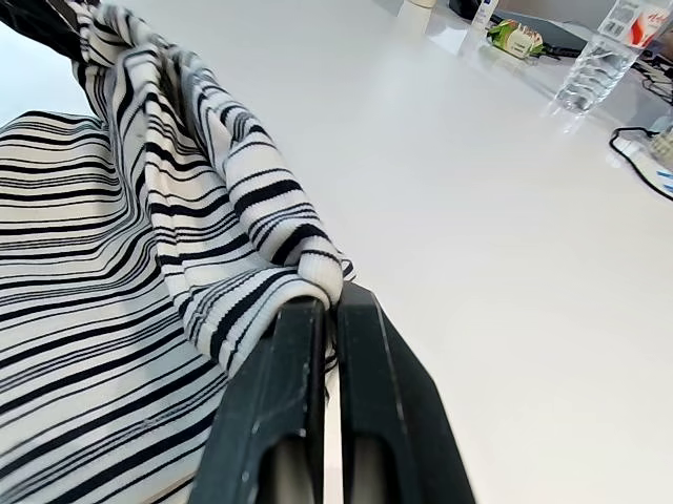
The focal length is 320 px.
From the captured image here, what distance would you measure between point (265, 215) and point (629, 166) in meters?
0.54

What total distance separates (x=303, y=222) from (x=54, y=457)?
118mm

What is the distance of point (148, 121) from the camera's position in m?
0.16

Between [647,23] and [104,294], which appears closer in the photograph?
[104,294]

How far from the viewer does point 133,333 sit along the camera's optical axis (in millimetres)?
136

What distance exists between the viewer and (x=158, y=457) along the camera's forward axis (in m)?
0.11

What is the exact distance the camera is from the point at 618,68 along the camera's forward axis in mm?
434

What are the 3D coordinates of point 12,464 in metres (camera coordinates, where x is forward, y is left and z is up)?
(0.104, 0.110, -0.066)

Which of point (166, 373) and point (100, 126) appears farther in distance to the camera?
point (100, 126)

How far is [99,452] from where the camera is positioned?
0.11m

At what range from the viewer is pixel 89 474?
4.21 inches

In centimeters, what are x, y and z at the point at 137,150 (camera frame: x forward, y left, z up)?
(16.3, 10.1, 6.1)

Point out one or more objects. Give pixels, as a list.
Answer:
- cable [628, 159]
- water bottle [596, 61]

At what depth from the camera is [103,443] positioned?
11.3 centimetres

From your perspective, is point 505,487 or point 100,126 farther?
point 100,126

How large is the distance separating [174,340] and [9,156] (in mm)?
144

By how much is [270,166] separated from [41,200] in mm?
136

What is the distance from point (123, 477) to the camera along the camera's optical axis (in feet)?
0.35
